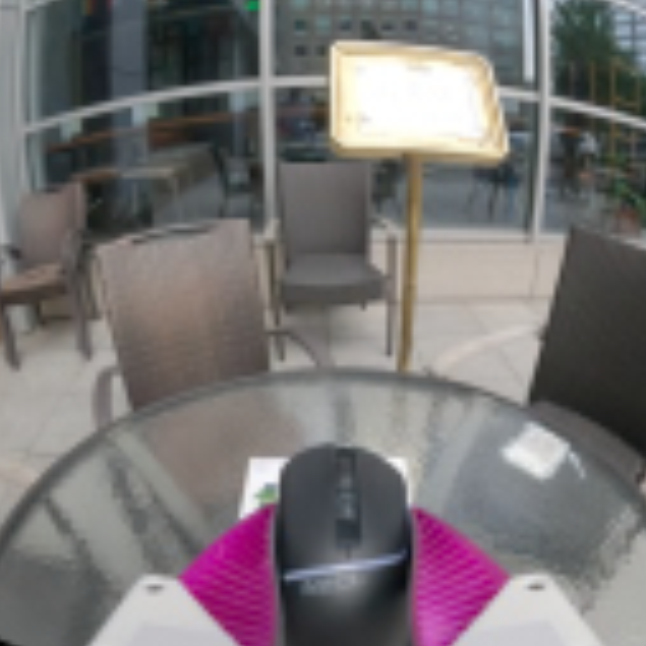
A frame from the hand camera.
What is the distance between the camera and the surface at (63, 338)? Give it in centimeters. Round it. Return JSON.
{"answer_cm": 258}

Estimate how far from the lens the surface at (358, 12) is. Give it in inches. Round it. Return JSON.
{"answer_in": 90}

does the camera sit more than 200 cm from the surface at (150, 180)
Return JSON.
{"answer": true}

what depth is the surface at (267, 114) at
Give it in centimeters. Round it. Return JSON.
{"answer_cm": 248}

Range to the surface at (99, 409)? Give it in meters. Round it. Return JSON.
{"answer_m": 0.93}

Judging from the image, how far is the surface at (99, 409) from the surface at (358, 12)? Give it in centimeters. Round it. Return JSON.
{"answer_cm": 263}

